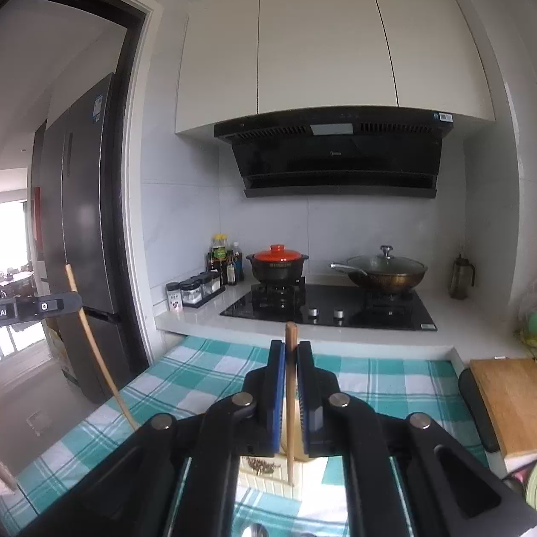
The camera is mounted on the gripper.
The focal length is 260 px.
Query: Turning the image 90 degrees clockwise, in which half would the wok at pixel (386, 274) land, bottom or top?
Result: Bottom.
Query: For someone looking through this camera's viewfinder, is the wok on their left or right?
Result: Right.
